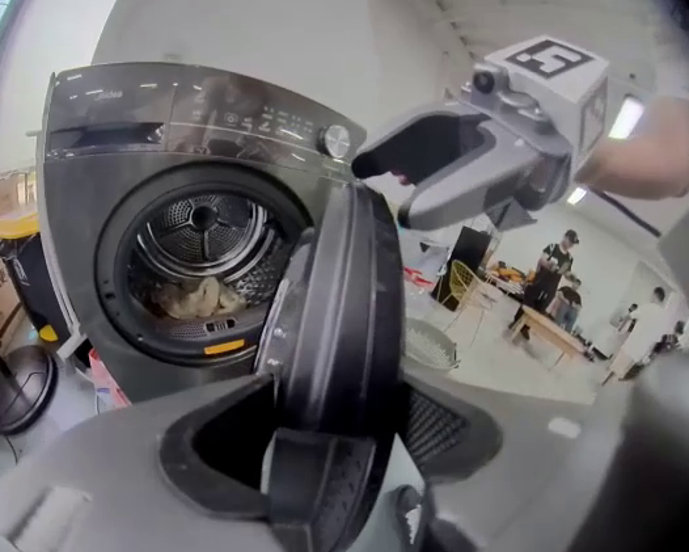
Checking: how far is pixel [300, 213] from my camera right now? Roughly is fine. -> 38 cm.
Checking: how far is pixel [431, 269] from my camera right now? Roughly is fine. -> 155 cm.
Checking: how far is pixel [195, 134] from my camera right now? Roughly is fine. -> 20 cm.
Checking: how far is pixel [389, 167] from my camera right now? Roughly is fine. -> 15 cm.
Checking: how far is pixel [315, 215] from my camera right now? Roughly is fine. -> 40 cm.
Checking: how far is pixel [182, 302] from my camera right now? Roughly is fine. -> 51 cm.
